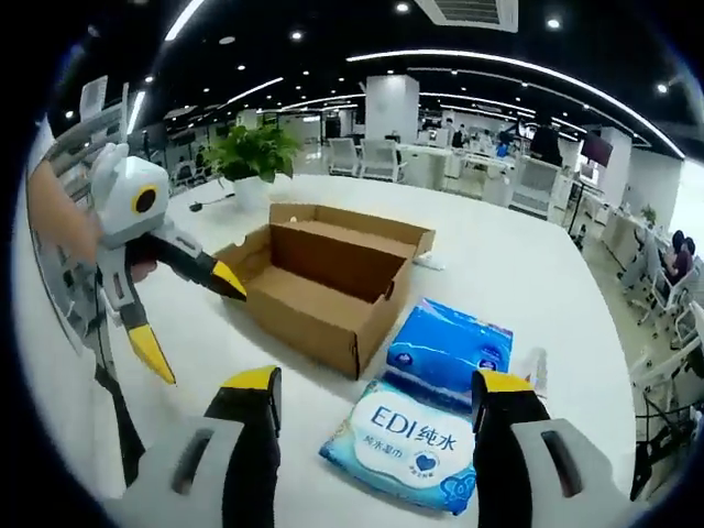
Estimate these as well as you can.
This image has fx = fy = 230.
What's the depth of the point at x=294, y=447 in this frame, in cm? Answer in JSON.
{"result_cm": 18.2}
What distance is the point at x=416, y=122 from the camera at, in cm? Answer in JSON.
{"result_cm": 497.8}
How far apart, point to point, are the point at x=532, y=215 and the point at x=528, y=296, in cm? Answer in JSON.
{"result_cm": 192.1}
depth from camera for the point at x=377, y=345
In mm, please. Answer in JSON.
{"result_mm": 284}
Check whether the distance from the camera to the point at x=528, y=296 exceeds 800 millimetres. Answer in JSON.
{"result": false}
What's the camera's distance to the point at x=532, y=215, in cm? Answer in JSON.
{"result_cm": 175.5}
